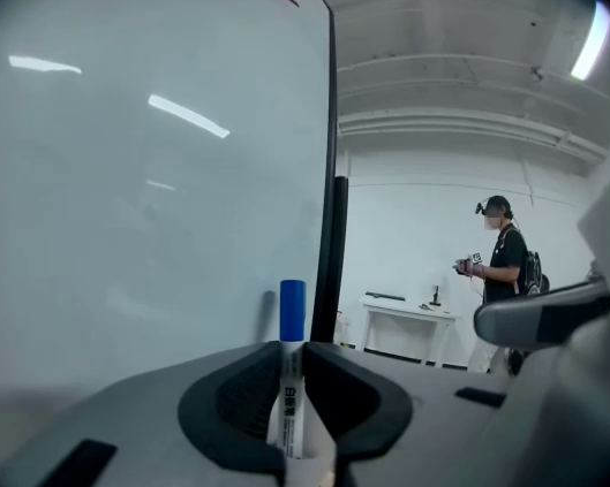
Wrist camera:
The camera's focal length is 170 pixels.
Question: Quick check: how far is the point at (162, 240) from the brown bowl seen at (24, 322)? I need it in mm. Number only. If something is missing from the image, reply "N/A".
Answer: N/A

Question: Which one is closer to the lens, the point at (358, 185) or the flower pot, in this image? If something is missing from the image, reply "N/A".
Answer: N/A

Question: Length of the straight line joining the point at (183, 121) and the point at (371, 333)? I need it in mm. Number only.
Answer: 2331

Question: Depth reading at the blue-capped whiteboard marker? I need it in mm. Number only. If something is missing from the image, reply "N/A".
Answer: 115

